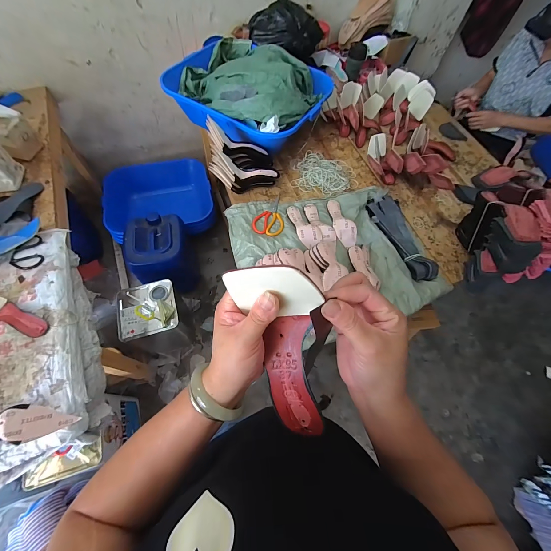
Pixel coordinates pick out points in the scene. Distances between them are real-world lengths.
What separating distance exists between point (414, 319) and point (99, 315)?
166.8cm

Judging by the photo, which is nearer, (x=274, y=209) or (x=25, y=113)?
(x=274, y=209)

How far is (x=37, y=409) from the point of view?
61.1 cm

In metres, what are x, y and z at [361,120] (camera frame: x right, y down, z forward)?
(0.371, -0.669, 1.120)

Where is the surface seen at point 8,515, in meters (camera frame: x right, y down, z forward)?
(-1.086, 0.975, 1.055)

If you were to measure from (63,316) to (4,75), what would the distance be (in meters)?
1.312

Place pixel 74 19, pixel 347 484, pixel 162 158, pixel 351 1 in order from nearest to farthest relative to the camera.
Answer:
pixel 347 484
pixel 74 19
pixel 351 1
pixel 162 158

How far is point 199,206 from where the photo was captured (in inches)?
70.76

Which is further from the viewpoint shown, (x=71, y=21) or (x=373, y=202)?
(x=71, y=21)

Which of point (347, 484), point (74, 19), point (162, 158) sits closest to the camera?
point (347, 484)

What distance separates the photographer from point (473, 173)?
1.132 m

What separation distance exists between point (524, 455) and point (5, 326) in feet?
7.022

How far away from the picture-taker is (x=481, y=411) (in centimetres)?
139.1

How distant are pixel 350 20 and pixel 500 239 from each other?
4.728 feet

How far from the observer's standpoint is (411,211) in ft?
3.381

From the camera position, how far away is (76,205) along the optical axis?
4.855 feet

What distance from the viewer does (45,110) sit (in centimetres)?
119.7

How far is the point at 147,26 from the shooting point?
3.967ft

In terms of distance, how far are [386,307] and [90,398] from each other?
81.0cm

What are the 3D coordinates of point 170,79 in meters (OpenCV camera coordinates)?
(-0.443, -0.830, 1.098)

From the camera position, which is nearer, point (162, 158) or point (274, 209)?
point (274, 209)

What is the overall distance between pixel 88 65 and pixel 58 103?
0.882 feet

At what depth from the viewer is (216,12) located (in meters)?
1.233
